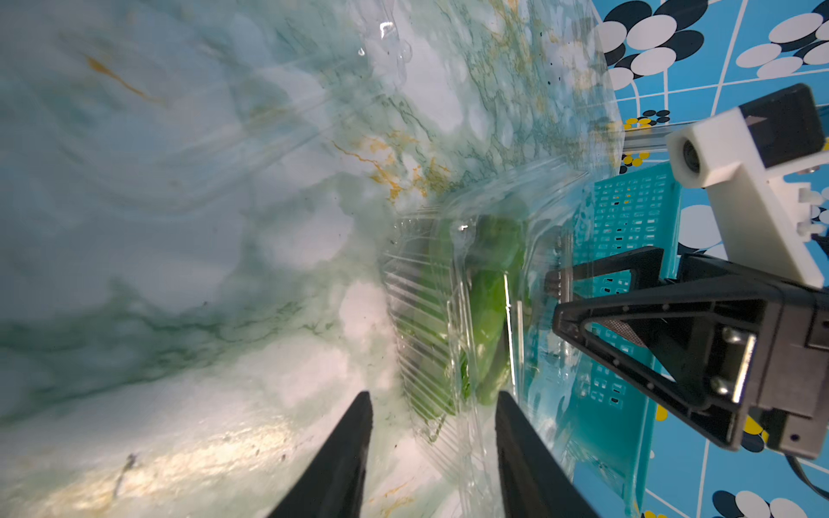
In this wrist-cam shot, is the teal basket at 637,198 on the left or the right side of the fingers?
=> Right
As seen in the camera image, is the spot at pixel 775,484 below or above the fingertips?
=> Below
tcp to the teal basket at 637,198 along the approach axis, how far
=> 25.1 centimetres
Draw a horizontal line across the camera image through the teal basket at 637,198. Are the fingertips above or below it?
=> Below
